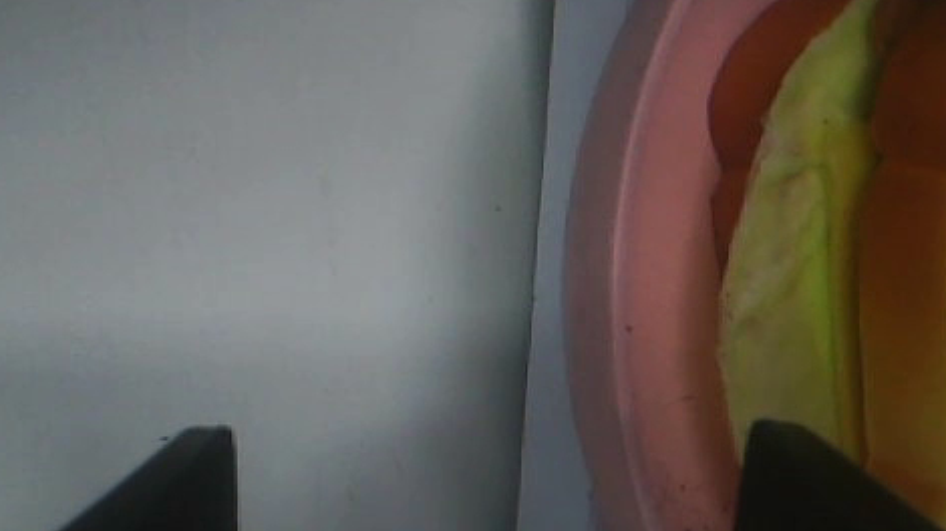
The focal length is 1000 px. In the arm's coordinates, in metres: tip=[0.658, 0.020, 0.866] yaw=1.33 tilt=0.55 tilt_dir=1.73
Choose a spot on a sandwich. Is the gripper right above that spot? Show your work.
Sandwich: pixel (890, 236)
Spot straight below the gripper: (207, 297)
Error right in the picture: about 0.121 m
Error up in the picture: about 0.017 m
Picture right, in the arm's axes = (cos(yaw), sin(yaw)) = (cos(1.33), sin(1.33)) = (0.238, 0.971)
Picture up, in the arm's axes = (-sin(yaw), cos(yaw)) = (-0.971, 0.238)
Move = error right * picture right + error up * picture up = 0.121 * (0.238, 0.971) + 0.017 * (-0.971, 0.238) = (0.012, 0.122) m
Target = tip + move = (0.658, 0.020) + (0.012, 0.122) = (0.670, 0.142) m
Length of the move = sqrt(0.012^2 + 0.122^2) = 0.123 m
Lined up (within 0.02 m)? 0.123 >= 0.02, so no
